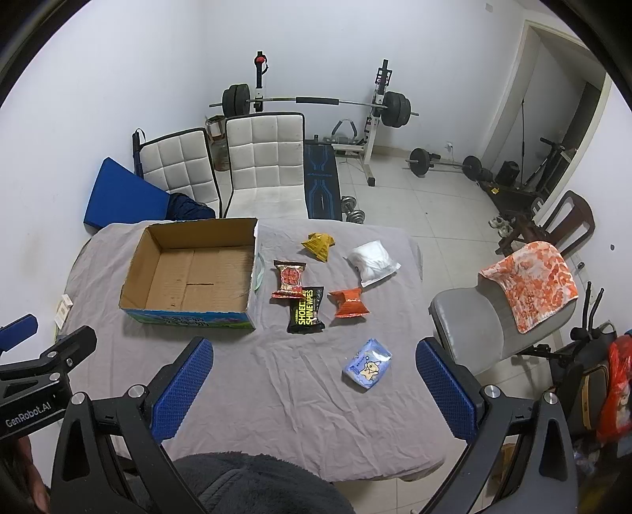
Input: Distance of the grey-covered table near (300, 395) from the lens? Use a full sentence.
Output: In camera coordinates, the grey-covered table near (300, 395) has a depth of 47cm.
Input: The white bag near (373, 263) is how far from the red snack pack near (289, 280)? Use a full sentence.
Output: The straight-line distance between the red snack pack near (289, 280) and the white bag near (373, 263) is 23cm.
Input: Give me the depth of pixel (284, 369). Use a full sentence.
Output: The distance between the camera and pixel (284, 369) comes out to 50cm.
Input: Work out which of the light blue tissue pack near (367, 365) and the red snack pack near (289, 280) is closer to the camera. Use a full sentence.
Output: Depth-wise, of the light blue tissue pack near (367, 365) and the red snack pack near (289, 280), the nearer is the light blue tissue pack.
